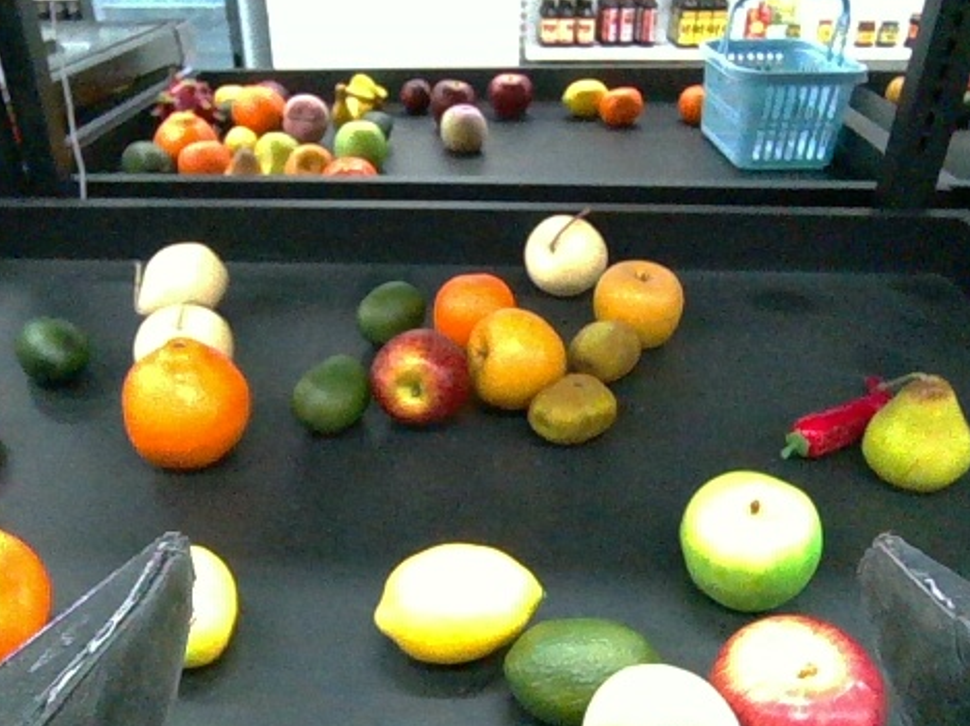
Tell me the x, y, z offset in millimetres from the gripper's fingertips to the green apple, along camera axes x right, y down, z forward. (176, 74, 405)
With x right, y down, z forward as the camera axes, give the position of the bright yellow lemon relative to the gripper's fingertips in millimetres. (-5, 109, 385)
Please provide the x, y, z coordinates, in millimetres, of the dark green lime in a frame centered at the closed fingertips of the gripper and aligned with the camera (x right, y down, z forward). (58, 131, 340)
